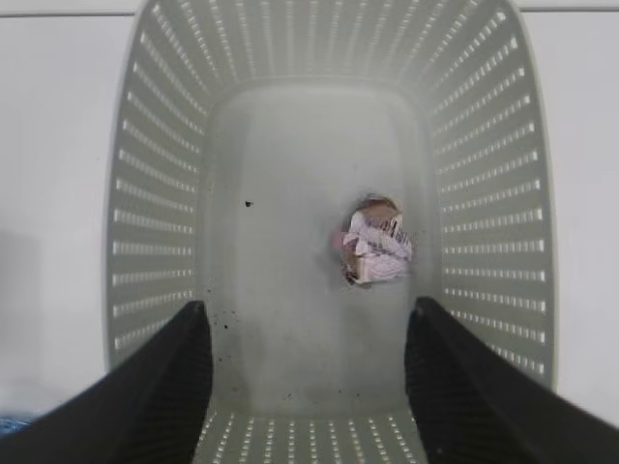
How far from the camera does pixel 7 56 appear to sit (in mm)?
264

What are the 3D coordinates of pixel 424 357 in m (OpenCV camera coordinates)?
(0.025, 0.031, 0.105)

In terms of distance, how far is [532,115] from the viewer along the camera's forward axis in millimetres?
173

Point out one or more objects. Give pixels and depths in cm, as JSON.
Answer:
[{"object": "crumpled paper ball", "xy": [376, 243], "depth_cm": 23.7}]

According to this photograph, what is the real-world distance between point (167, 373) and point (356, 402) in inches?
7.38

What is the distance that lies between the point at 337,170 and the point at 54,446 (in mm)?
211

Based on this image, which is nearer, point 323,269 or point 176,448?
point 176,448

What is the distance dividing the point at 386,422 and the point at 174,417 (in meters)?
0.182

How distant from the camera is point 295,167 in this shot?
26.0cm

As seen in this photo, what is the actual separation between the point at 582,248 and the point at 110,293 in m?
0.242

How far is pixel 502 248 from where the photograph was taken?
0.675 ft

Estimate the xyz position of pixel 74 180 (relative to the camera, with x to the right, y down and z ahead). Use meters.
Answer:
(-0.128, -0.018, 0.259)

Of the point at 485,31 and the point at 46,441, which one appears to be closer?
the point at 46,441

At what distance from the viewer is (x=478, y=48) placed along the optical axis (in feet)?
0.653

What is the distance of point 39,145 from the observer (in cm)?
26.0

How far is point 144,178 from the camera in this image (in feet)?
0.653

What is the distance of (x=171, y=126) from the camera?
8.88 inches
